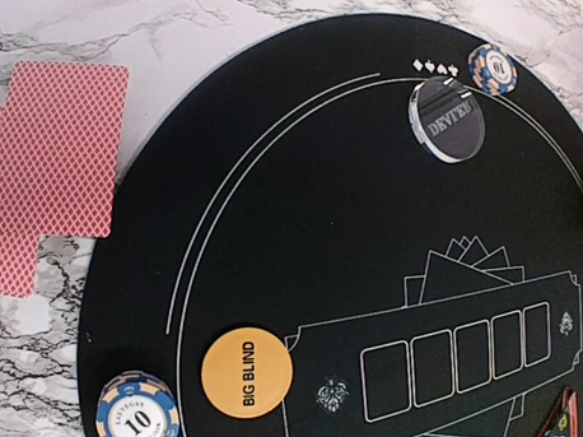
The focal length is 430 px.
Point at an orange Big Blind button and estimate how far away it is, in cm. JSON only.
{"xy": [248, 362], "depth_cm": 21.8}
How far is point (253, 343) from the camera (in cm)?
21.9
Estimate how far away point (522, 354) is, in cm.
28.8
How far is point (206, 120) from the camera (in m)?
0.221
